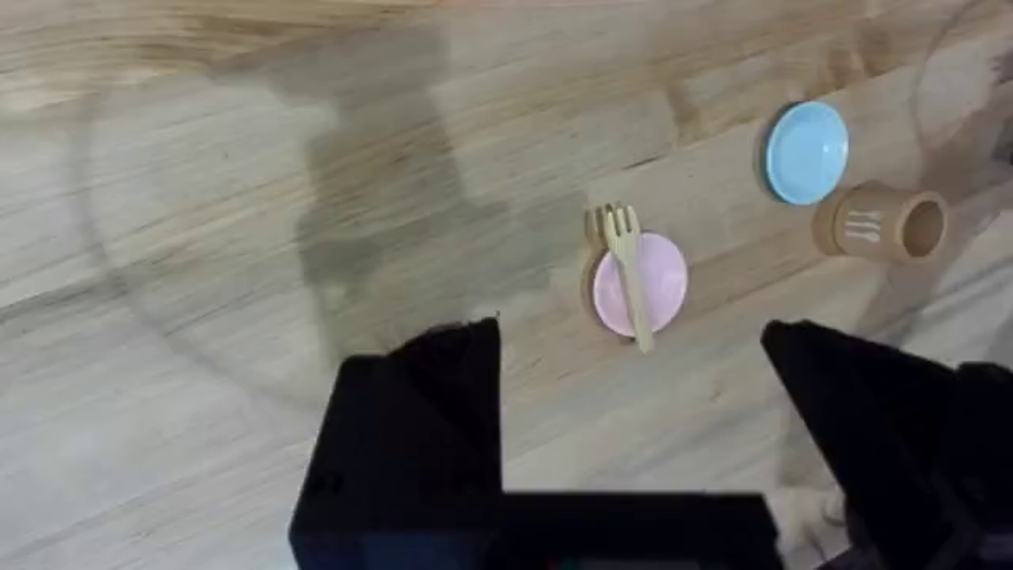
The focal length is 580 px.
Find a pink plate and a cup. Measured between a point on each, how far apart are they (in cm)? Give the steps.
Pink plate: pixel (665, 284), depth ≈ 44.4 cm
Cup: pixel (882, 225), depth ≈ 45.0 cm
Difference in the image plane ≈ 17.7 cm
Depth difference = 45.0 - 44.4 = 0.6 cm
Total distance = √(difference in the image plane² + depth difference²) = √(17.7² + 0.6²) = 17.7 cm
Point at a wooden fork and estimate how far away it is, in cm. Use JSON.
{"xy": [629, 271], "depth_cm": 42.9}
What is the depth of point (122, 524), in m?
0.36
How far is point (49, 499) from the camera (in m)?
0.35
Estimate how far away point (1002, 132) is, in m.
0.53
